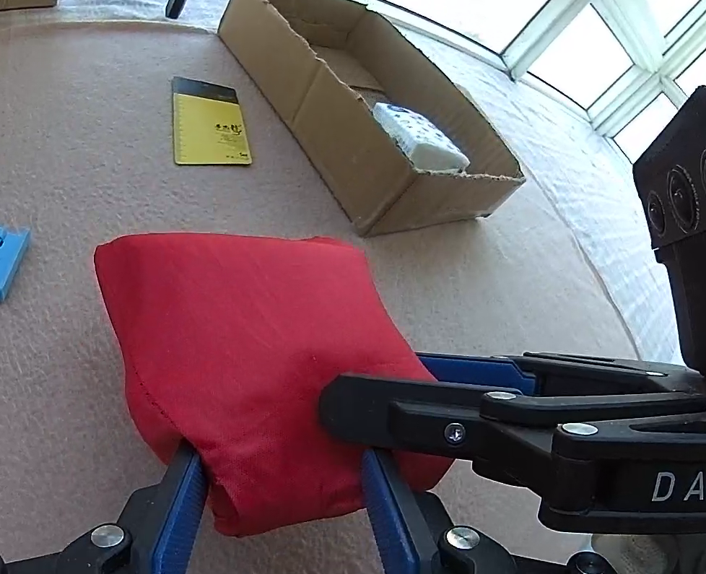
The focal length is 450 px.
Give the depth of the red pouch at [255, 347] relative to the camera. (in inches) The camera is separated from the red pouch at [255, 347] by 4.6 inches.
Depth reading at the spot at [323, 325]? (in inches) The depth of the spot at [323, 325] is 5.0 inches.
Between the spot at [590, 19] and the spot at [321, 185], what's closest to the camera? In the comparison between the spot at [590, 19] and the spot at [321, 185], the closer to the camera is the spot at [321, 185].
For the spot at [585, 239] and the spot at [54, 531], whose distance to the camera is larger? Given the spot at [585, 239] and the spot at [54, 531], the farther one from the lens is the spot at [585, 239].
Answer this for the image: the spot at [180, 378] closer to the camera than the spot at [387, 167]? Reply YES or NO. YES
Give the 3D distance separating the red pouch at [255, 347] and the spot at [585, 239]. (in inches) Taking depth into account, the red pouch at [255, 347] and the spot at [585, 239] are 25.7 inches apart.
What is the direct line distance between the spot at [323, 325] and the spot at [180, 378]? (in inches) As the crow flies, the spot at [323, 325] to the spot at [180, 378] is 1.7 inches.
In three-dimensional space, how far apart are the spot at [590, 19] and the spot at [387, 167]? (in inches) The distance separating the spot at [590, 19] and the spot at [387, 167] is roughly 49.4 inches.
